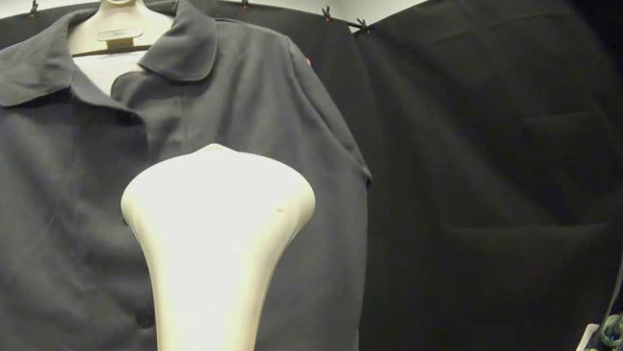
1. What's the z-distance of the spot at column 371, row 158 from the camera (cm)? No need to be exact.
It's about 123 cm away.
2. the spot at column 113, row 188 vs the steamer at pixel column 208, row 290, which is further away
The spot at column 113, row 188 is the farther one.
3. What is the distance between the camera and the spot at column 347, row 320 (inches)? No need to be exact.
The spot at column 347, row 320 sits about 11 in away.
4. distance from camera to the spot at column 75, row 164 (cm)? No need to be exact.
Looks like 21 cm.
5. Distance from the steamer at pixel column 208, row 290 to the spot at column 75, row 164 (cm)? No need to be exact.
Straight line: 19 cm.
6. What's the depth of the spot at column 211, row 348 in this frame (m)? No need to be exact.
0.10 m, roughly.
